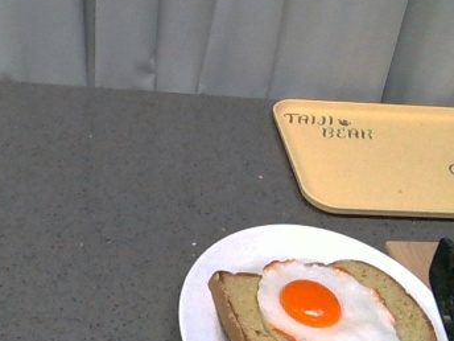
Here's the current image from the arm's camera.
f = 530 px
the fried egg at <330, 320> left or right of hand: right
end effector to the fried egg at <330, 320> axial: 16cm
